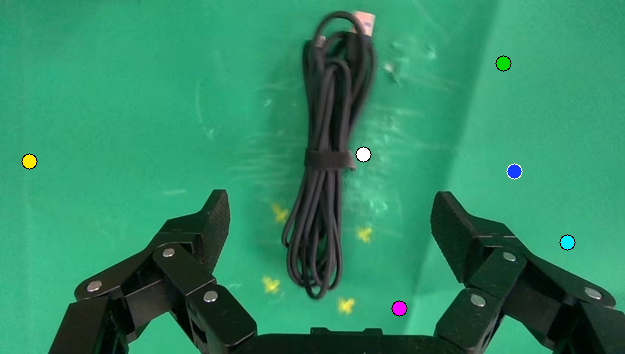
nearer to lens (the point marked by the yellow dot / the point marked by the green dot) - The point marked by the green dot.
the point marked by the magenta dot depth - 25.6 cm.
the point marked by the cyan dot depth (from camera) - 22.9 cm.
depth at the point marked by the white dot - 23.5 cm.
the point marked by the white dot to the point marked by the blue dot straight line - 10.6 cm.
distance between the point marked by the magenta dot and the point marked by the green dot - 19.5 cm.
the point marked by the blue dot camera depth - 22.5 cm.
